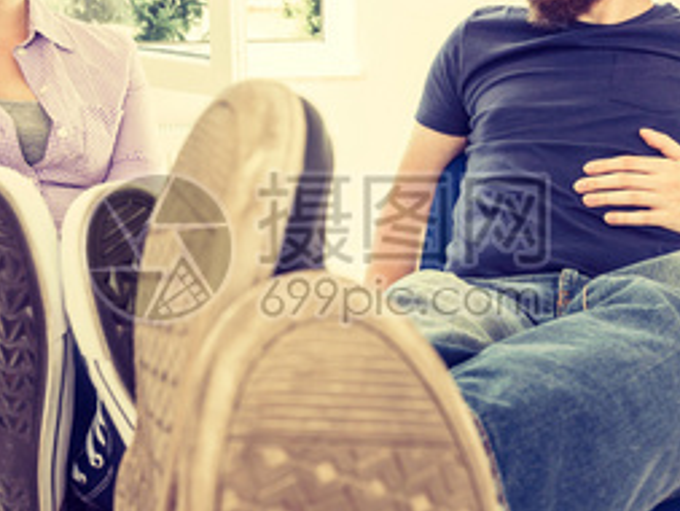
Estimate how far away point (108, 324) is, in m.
0.826
